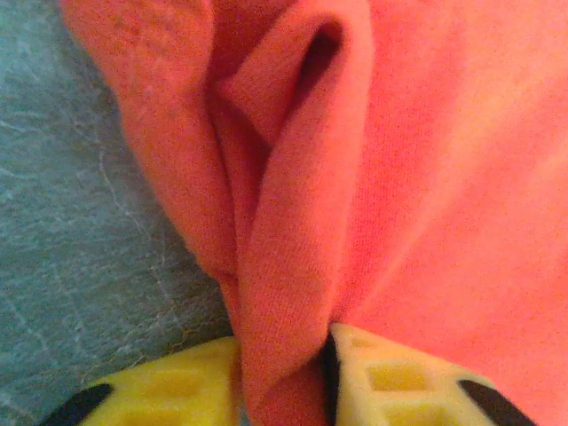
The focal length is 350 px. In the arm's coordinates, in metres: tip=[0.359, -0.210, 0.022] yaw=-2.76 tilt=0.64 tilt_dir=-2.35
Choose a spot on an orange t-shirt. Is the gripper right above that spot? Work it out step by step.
Orange t-shirt: at (293, 231)
Spot straight below the gripper: (284, 343)
Gap right in the picture ≈ -0.005 m (as if seen from straight overhead; perspective puts the point's pixel right of the landing spot)
Gap up in the picture ≈ 0.034 m
Picture right, in the arm's axes = (cos(yaw), sin(yaw)) = (cos(-2.76), sin(-2.76)) = (-0.928, -0.372)
Picture up, in the arm's axes = (-sin(yaw), cos(yaw)) = (0.372, -0.928)
Move = gap right × picture right + gap up × picture up = -0.005 × (-0.928, -0.372) + 0.034 × (0.372, -0.928) = (0.017, -0.030) m
Target = tip + move = (0.359, -0.210) + (0.017, -0.030) = (0.376, -0.240) m
Length of the move = √(0.017² + (-0.030)²) = 0.034 m
Lined up (within 0.02 m)? 0.034 ≥ 0.02, so no
